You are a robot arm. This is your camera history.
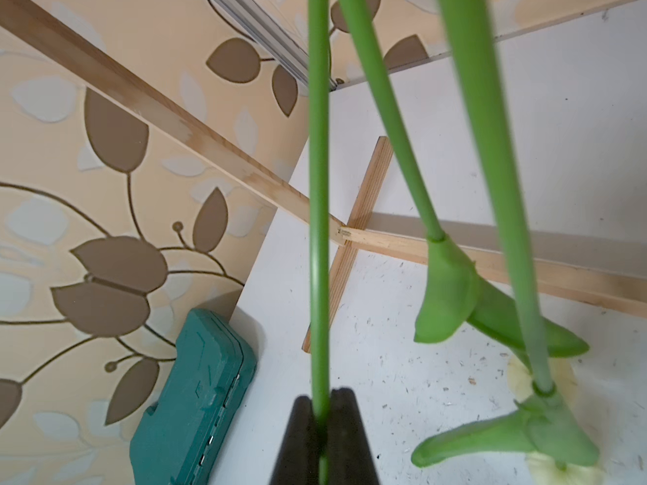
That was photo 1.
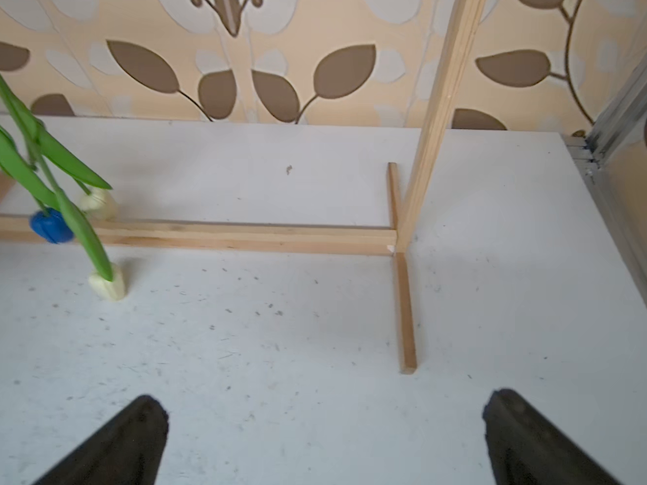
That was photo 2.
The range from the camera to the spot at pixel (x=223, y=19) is 0.445 m.
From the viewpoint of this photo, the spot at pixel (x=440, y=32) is 0.431 m away.
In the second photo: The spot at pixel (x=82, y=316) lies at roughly 0.398 m from the camera.
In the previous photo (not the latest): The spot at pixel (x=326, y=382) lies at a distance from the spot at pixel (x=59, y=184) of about 0.536 m.
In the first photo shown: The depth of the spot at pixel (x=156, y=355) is 0.579 m.
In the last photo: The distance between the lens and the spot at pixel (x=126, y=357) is 0.369 m.
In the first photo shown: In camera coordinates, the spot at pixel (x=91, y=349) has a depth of 0.517 m.
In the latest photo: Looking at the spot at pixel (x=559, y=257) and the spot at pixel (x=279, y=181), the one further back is the spot at pixel (x=279, y=181).
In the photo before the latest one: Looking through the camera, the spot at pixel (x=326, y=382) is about 0.083 m away.
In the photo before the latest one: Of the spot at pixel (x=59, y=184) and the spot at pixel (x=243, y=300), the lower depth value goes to the spot at pixel (x=59, y=184).
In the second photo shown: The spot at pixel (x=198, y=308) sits 0.398 m from the camera.
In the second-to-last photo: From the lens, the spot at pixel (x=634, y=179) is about 0.241 m away.
